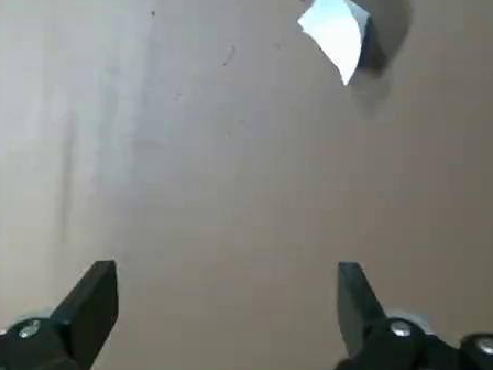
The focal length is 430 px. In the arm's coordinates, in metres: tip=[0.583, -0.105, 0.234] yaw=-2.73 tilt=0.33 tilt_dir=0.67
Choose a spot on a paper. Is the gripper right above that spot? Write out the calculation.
Paper: at (333, 20)
Spot straight below the gripper: (327, 135)
Gap right in the image ≈ 0.006 m
Gap up in the image ≈ 0.096 m
Image right, in the arm's axes = (cos(yaw), sin(yaw)) = (cos(-2.73), sin(-2.73)) = (-0.916, -0.400)
Image up, in the arm's axes = (-sin(yaw), cos(yaw)) = (0.400, -0.916)
Move = gap right × image right + gap up × image up = 0.006 × (-0.916, -0.400) + 0.096 × (0.400, -0.916) = (0.033, -0.090) m
Goal = tip + move = (0.583, -0.105) + (0.033, -0.090) = (0.616, -0.195) m
Length of the move = √(0.033² + (-0.090)²) = 0.096 m
Lined up (within 0.02 m)? 0.096 ≥ 0.02, so no
